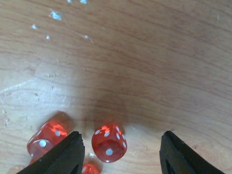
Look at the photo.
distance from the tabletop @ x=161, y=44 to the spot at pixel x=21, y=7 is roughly 7.2 cm
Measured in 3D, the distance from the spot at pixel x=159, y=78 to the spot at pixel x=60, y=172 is 6.6 cm.
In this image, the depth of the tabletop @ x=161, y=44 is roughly 8.5 cm.
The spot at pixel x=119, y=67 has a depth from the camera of 9.0 cm.
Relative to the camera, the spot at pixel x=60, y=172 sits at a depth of 6.2 cm.
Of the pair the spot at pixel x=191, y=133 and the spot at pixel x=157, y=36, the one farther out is the spot at pixel x=191, y=133.
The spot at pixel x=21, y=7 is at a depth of 7.8 cm.
